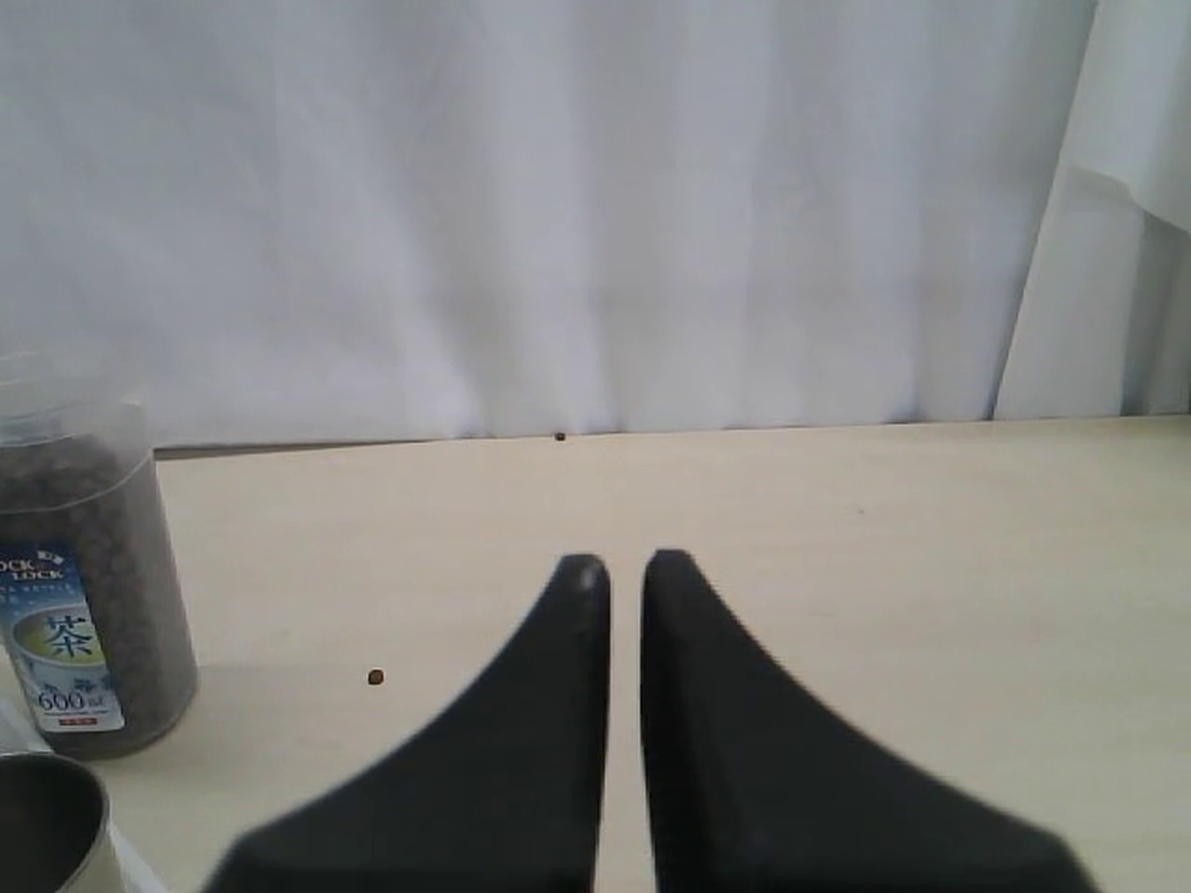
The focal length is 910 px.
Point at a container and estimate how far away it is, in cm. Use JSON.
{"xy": [82, 579], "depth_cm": 37.5}
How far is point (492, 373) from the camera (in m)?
0.692
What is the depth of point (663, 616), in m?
0.097
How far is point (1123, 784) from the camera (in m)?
0.393
